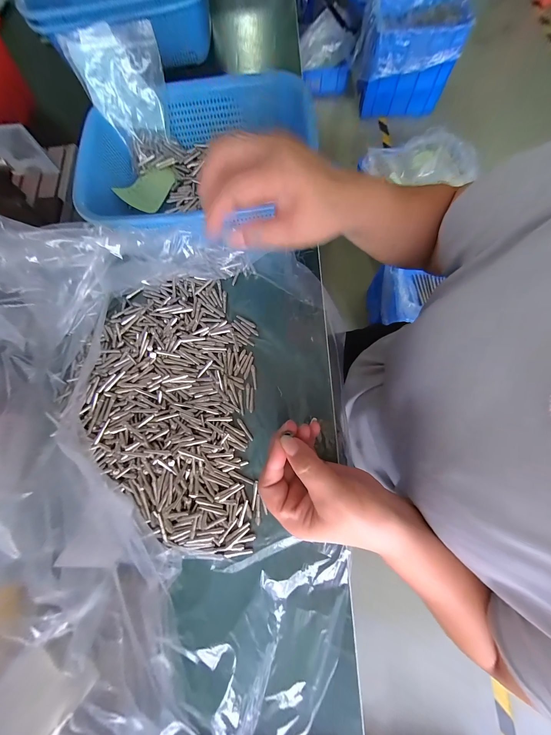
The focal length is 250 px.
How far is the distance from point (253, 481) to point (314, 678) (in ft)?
0.536

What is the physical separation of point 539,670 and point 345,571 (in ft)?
0.450

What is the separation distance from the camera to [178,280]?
330 mm

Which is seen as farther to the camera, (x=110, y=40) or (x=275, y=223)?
(x=110, y=40)

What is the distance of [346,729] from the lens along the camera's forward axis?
22.3 centimetres

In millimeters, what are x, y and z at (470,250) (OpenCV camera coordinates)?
(194, -116, 246)

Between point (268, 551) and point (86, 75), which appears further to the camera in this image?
point (86, 75)

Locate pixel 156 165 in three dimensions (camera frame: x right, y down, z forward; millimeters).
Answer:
(-177, -300, 366)

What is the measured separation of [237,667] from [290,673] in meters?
0.062

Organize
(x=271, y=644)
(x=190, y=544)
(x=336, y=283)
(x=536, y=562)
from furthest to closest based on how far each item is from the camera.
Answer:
(x=336, y=283) → (x=190, y=544) → (x=271, y=644) → (x=536, y=562)

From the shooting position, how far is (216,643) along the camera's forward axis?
185 mm

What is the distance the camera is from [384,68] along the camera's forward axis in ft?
3.892

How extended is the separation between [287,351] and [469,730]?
153.1cm

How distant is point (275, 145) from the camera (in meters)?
0.167

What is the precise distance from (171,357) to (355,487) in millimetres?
243

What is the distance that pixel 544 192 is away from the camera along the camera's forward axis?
18.3 centimetres

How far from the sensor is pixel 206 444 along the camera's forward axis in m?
0.273

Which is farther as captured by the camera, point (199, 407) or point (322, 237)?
point (199, 407)

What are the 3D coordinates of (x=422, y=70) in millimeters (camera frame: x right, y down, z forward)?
(691, -1390, 1160)

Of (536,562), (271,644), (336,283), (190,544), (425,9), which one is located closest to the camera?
(536,562)

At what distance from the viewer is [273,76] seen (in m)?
0.306

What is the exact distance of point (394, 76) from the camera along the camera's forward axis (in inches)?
47.01

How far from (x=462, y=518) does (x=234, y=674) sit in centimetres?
20.8
